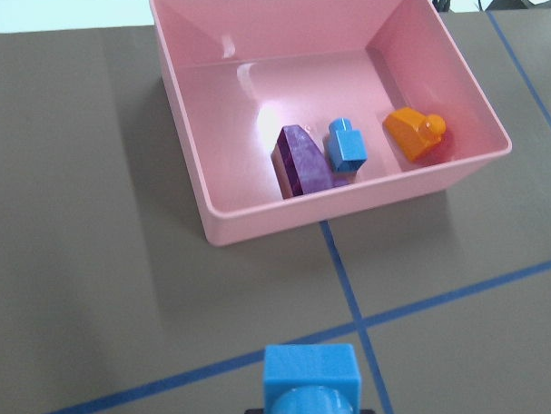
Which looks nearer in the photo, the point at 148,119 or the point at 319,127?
the point at 148,119

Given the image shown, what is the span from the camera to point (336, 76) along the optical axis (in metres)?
0.55

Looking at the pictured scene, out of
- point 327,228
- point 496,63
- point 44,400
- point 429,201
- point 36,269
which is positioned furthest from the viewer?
point 496,63

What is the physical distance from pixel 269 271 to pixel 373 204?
13.8 centimetres

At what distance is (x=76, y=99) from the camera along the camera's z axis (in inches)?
18.20

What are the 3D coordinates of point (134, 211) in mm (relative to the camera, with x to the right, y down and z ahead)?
(-141, 4, 425)

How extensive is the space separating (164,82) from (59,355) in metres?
0.29

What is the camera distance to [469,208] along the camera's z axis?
0.52m

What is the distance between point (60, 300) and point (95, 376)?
75 mm

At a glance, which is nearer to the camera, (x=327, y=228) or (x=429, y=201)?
(x=327, y=228)

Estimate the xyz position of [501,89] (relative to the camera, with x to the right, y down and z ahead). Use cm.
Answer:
(33.3, -17.3, 61.7)

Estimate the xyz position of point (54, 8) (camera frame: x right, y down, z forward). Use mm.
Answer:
(-333, -300, 639)

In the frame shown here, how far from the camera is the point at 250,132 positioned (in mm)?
489

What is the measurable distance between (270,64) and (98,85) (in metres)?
0.21

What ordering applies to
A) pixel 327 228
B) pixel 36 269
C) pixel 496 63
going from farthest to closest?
pixel 496 63
pixel 327 228
pixel 36 269

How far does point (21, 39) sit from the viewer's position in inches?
18.82

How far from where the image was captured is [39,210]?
1.332 feet

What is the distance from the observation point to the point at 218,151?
0.47 meters

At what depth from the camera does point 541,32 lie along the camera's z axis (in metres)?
0.70

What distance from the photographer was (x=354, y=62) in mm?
569

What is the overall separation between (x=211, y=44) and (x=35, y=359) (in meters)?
0.36

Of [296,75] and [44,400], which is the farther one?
[296,75]

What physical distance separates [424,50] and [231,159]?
0.899 ft
